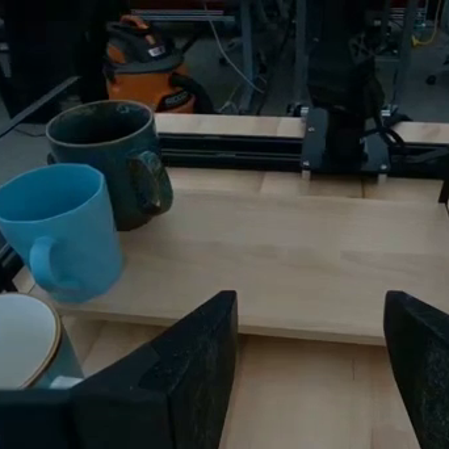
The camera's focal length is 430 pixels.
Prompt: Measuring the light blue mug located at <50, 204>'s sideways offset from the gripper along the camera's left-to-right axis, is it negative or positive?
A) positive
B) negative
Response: B

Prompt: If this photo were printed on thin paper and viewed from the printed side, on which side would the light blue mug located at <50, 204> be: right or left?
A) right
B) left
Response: B

